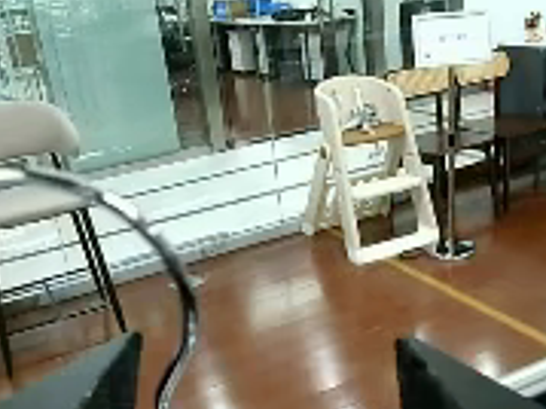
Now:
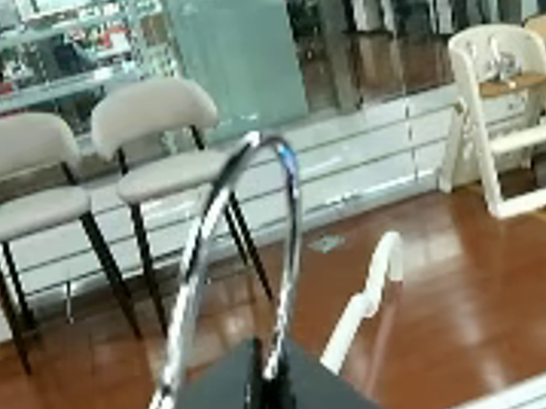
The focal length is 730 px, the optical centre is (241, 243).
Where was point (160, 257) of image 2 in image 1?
[10, 291]
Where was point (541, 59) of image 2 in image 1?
[400, 112]
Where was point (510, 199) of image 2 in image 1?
[368, 246]
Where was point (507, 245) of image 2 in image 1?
[364, 291]
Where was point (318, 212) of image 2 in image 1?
[183, 250]
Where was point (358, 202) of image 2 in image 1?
[224, 242]
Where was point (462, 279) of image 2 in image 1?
[319, 323]
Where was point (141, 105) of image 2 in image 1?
out of view
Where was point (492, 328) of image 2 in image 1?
[345, 373]
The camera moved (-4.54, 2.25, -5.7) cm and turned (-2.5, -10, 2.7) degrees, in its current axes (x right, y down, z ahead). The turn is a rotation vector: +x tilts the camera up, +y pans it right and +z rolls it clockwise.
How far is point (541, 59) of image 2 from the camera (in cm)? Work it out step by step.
In image 1: (400, 112)
Lens distortion: small
With the camera's turn undone = (400, 112) rotated by (2.5, 10, -2.7) degrees = (535, 60)
Disparity in x = 535 - 541 = -6 px, too small to triangulate
Depth by eye: about 312.6 cm
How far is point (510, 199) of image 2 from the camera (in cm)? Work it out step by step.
In image 1: (368, 246)
Lens distortion: small
With the camera's turn undone = (368, 246) rotated by (2.5, 10, -2.7) degrees = (504, 204)
Disparity in x = 504 - 510 = -6 px, too small to triangulate
Depth by eye: about 320.6 cm
